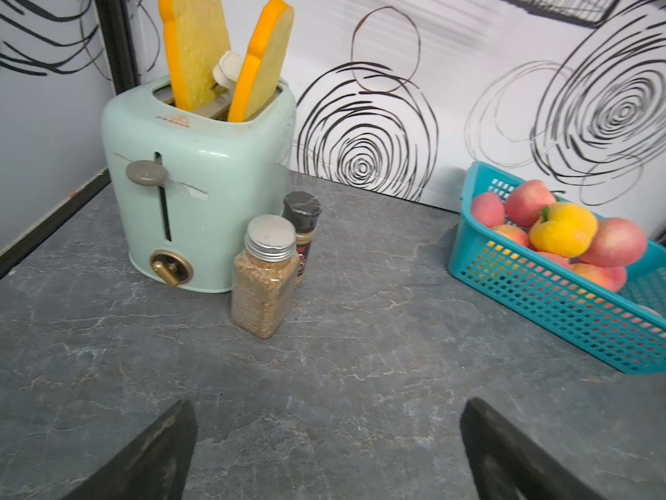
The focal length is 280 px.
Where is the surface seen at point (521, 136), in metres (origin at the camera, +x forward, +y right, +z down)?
(0.578, 0.383, -0.217)

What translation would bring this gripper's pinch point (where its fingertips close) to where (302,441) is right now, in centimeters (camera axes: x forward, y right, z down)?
(14.3, -2.5, 10.2)

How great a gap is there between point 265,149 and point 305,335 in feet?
0.60

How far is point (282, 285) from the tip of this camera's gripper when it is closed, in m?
0.16

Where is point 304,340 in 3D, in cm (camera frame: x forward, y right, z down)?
(30.3, -3.2, 9.3)

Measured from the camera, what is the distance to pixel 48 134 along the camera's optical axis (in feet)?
1.16

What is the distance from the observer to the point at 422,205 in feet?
2.06

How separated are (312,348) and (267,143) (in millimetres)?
199

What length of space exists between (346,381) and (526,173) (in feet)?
1.99

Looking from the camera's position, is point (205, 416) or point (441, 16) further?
point (441, 16)

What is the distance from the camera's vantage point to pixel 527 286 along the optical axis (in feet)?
1.27

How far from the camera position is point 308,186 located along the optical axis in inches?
20.64

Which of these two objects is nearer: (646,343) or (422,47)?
(646,343)

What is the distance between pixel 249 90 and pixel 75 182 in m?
0.34

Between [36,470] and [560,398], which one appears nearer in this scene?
[36,470]

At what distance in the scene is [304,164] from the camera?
588 millimetres

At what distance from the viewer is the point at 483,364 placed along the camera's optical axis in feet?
1.14

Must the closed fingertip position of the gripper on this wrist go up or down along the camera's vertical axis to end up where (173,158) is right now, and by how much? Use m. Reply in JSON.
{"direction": "up", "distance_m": 0.114}

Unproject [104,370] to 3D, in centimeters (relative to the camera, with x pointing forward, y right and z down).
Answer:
(23.3, -19.5, 9.6)

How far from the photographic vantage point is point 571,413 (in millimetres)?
332

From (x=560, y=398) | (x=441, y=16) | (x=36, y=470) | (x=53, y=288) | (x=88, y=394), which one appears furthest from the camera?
(x=441, y=16)

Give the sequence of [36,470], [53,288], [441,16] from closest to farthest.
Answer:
[36,470] → [53,288] → [441,16]

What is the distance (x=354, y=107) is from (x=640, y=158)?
0.63m

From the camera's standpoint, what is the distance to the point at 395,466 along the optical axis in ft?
0.80

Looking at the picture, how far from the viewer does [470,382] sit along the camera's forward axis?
323mm

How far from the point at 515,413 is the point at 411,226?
301mm

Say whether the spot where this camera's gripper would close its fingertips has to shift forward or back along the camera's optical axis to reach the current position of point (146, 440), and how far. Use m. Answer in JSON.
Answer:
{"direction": "back", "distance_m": 0.023}
